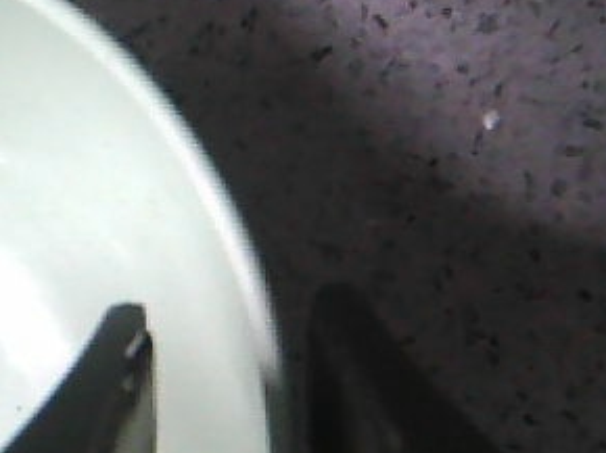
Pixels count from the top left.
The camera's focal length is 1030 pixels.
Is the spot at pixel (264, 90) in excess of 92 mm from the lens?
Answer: yep
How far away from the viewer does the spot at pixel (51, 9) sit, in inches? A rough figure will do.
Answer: 5 in
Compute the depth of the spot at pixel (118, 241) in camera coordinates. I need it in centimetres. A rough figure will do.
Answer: 16 cm
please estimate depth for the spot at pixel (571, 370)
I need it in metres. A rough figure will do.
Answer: 0.16 m
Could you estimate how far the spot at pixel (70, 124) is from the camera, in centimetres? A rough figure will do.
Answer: 15 cm
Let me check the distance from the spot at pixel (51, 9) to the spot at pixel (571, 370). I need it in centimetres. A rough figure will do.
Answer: 10 cm
